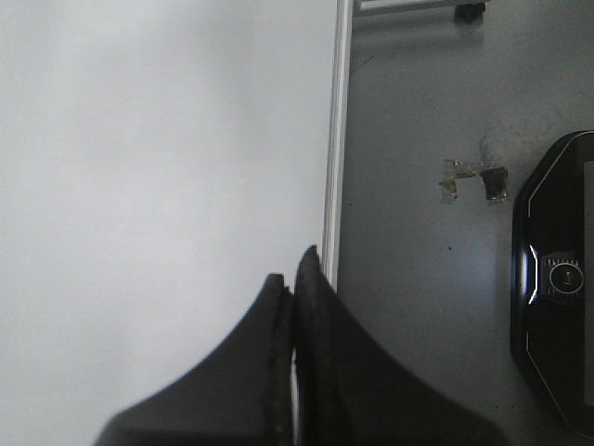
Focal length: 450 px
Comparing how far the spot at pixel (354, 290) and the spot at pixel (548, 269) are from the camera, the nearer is the spot at pixel (548, 269).
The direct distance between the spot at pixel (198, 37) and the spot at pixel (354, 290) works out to 78 centimetres.
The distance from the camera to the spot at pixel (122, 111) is 36 centimetres.
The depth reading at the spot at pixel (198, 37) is 38 centimetres.
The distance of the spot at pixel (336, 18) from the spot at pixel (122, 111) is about 19 centimetres.
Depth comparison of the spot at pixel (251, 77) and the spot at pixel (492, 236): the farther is the spot at pixel (492, 236).
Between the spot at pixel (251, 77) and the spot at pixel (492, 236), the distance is 77 centimetres.
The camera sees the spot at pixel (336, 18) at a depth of 38 centimetres.
